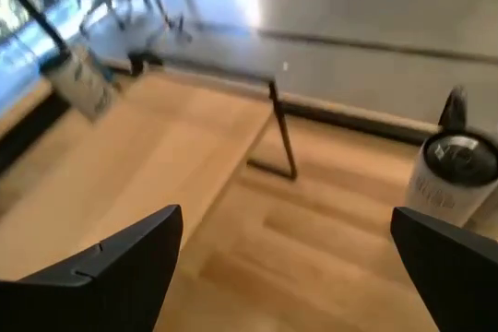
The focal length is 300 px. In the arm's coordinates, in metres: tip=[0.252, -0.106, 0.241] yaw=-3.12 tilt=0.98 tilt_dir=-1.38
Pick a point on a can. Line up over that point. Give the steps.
Can: at (460, 160)
Spot straight below the gripper: (337, 317)
Error right in the picture ~ 0.109 m
Error up in the picture ~ 0.082 m
Picture right, in the arm's axes = (cos(yaw), sin(yaw)) = (cos(-3.12), sin(-3.12)) = (-1.000, -0.022)
Picture up, in the arm's axes = (-sin(yaw), cos(yaw)) = (0.022, -1.000)
Move = error right * picture right + error up * picture up = 0.109 * (-1.000, -0.022) + 0.082 * (0.022, -1.000) = (-0.107, -0.084) m
Goal = tip + move = (0.252, -0.106) + (-0.107, -0.084) = (0.145, -0.190) m
Length of the move = sqrt((-0.107)**2 + (-0.084)**2) = 0.136 m
Lined up already (within 0.02 m)? 0.136 >= 0.02, so no
